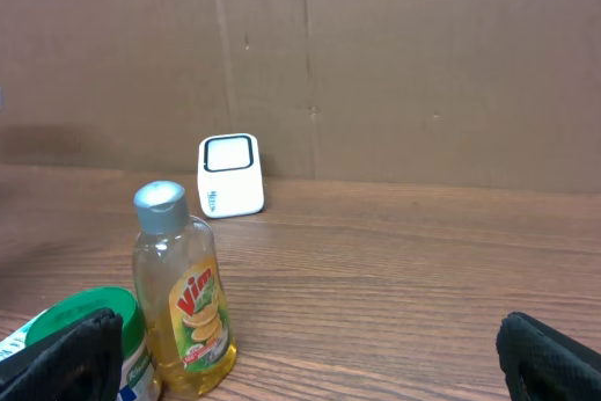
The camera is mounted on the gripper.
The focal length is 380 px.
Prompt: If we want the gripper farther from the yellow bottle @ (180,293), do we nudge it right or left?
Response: right

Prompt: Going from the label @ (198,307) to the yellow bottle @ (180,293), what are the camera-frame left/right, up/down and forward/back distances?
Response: 0.3 inches left; 0.5 inches up; 0.5 inches back

